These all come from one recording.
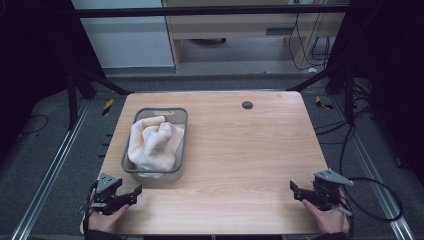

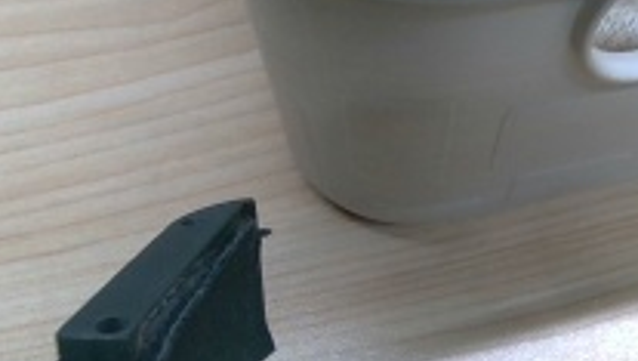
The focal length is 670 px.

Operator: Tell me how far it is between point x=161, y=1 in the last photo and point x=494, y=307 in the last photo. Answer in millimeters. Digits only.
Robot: 129
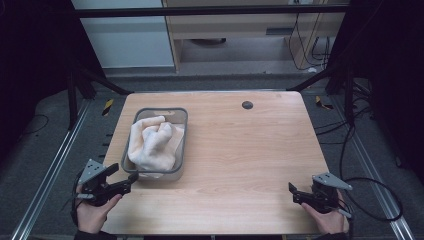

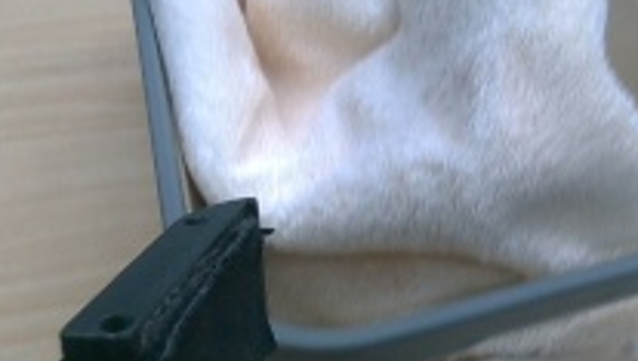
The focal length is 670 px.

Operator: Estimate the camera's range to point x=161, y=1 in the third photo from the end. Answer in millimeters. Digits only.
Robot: 203
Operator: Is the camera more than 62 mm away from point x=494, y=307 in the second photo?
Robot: Yes.
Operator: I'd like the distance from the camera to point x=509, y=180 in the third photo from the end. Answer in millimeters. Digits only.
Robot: 137
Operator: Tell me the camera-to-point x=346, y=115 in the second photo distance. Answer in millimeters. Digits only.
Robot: 117
